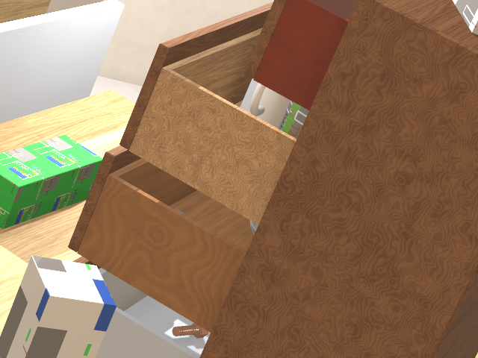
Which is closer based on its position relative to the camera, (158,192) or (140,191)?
(140,191)

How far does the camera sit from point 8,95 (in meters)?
2.549

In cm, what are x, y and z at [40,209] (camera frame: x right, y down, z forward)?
(-26.0, 4.1, 226.7)

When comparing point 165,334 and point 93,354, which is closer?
point 93,354

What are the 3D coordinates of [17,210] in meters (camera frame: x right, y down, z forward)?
(-0.284, 0.041, 2.211)

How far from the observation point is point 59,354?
1730 millimetres

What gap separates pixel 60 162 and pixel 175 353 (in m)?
0.496

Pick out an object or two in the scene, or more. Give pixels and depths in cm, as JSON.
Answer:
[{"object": "box", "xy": [44, 178], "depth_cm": 222.9}]

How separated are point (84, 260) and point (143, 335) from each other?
10.8 centimetres

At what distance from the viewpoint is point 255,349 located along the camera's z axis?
71.35 inches

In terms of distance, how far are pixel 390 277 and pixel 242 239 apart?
37.9 centimetres

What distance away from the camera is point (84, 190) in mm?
2352

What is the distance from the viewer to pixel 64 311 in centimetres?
170.5

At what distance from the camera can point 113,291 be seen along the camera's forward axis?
6.645 ft

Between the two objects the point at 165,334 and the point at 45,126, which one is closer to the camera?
the point at 165,334

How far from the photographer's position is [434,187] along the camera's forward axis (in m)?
1.691

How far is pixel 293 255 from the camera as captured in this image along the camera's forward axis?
1.769m

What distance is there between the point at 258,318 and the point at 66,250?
1.591 ft
